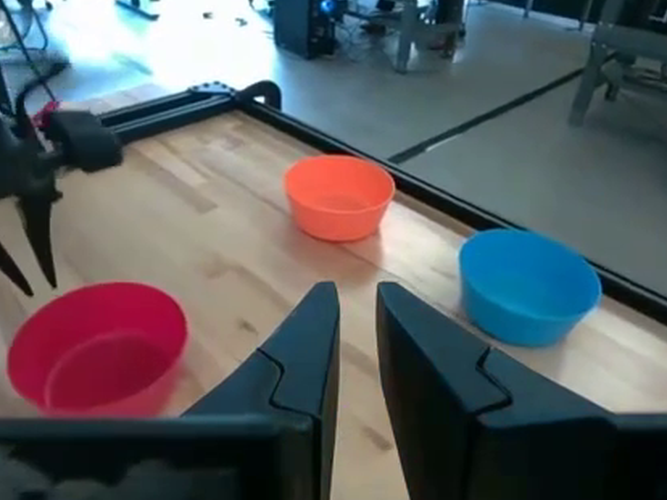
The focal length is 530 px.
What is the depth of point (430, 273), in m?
0.517
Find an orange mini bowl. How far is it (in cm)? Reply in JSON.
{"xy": [340, 189], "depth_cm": 60.8}
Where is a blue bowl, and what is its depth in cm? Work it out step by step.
Position in the image: (530, 279)
Edges: (463, 287), (600, 287)
Apparent span = 600 - 463 = 137 px
Actual span ≈ 11.5 cm
Depth = focal length × actual span / apparent span = 530 × 11.5 / 137 = 44.5 cm
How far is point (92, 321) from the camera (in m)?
0.412
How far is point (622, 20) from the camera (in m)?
2.844
